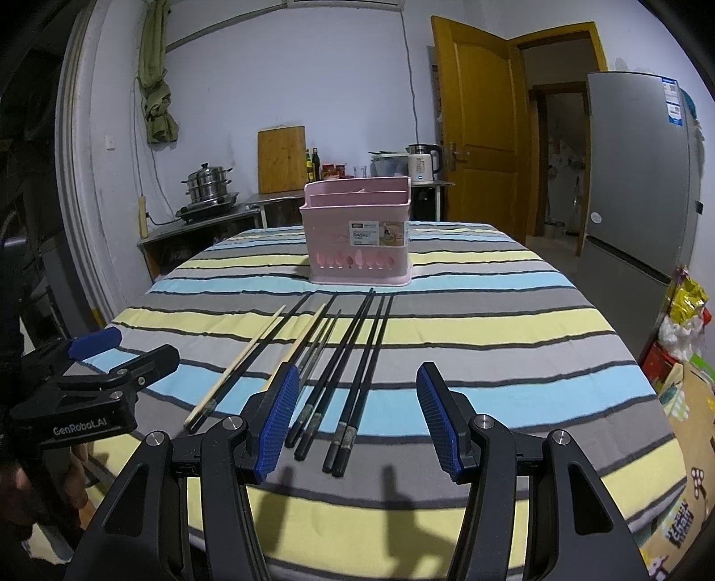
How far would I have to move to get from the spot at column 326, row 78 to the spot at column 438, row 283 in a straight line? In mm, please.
1822 millimeters
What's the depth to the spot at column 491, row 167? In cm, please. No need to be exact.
158 centimeters
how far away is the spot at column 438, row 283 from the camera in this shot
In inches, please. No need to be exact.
14 inches
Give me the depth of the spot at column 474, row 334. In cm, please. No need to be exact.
26 centimeters
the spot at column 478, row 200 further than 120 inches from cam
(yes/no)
no
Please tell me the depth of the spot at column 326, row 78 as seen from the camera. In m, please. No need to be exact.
1.40 meters
